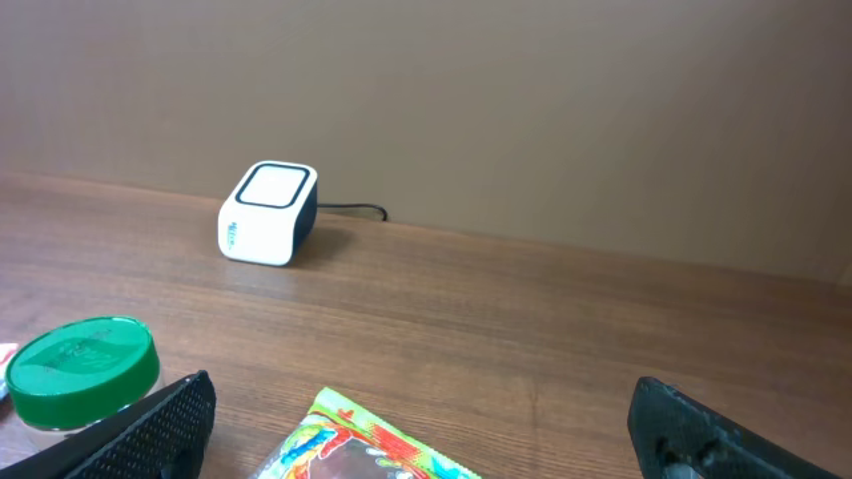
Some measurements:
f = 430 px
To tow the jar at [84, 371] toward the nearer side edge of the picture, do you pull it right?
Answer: no
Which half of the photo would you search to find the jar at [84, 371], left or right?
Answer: left
